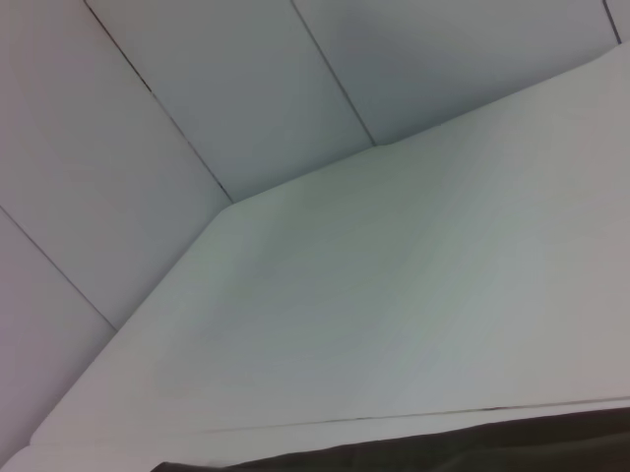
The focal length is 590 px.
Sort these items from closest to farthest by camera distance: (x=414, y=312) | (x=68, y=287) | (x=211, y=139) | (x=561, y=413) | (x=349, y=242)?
1. (x=561, y=413)
2. (x=414, y=312)
3. (x=349, y=242)
4. (x=68, y=287)
5. (x=211, y=139)

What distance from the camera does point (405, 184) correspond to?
0.824 metres

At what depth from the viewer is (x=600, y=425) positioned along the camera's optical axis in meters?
0.358

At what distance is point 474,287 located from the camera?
21.29 inches

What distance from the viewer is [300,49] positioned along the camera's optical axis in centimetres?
97.0

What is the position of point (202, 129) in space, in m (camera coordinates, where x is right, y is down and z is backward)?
(-0.232, -0.215, -1.172)

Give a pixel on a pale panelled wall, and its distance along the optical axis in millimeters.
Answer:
[247, 88], 1065 millimeters

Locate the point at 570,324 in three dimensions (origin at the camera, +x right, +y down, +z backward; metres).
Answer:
(0.182, 0.063, -0.440)

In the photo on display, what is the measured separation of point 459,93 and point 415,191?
215 millimetres

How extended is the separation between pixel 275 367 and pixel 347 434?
0.164 m

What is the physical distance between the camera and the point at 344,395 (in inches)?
20.48

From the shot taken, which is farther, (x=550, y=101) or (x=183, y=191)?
(x=183, y=191)

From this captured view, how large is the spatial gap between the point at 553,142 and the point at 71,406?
0.736 m

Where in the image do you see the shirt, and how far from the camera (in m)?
(472, 451), 0.394 m

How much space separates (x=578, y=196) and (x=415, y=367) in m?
0.232

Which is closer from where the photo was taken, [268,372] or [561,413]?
[561,413]

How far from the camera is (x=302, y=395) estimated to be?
0.555m

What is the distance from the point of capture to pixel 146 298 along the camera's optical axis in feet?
3.509

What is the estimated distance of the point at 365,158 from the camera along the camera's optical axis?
1004 mm
